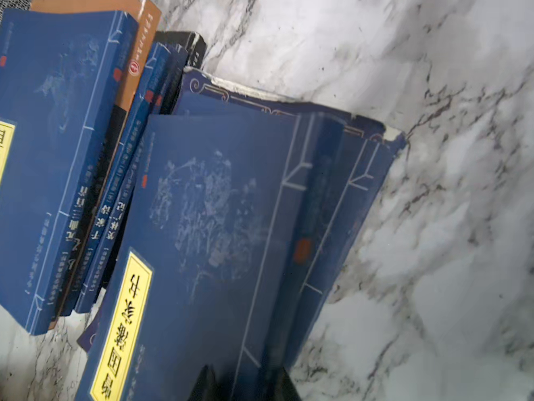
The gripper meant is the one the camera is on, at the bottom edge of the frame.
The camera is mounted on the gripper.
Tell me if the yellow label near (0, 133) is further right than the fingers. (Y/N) N.
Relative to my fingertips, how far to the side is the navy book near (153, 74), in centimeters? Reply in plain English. For the fingers to line up with the navy book near (153, 74), the hand should shift 6.2 cm left.
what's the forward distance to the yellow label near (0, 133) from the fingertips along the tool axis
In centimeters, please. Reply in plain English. The remaining forward travel before the fingers are even with the yellow label near (0, 133) is 14.8 cm.
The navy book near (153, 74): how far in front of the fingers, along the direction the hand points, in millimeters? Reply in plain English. Along the tool axis, the navy book near (153, 74) sits beyond the tool tip by 138 mm.
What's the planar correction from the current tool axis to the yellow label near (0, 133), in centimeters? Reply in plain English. In the end effector's frame, pointing the fingers straight at the yellow label near (0, 133) calls for a shift of 18.6 cm left and 5.9 cm up.
